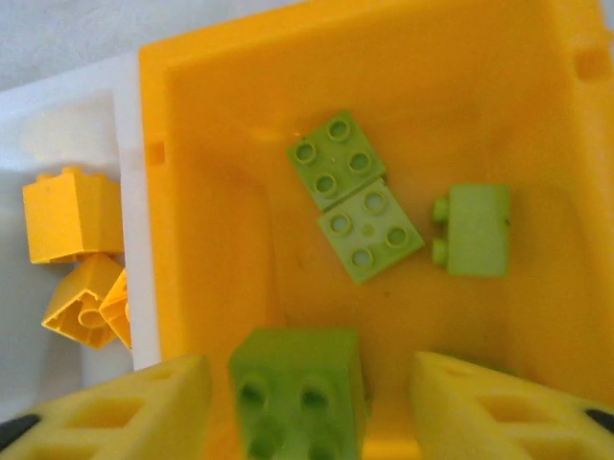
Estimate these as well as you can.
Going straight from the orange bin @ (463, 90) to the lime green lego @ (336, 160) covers 0.05 m.
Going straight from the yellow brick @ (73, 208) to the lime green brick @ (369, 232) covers 0.14 m.
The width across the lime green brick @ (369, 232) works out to 0.03 m.
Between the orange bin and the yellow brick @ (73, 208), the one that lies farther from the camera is the yellow brick.
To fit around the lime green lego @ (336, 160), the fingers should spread 0.03 m.
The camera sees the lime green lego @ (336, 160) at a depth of 0.15 m.
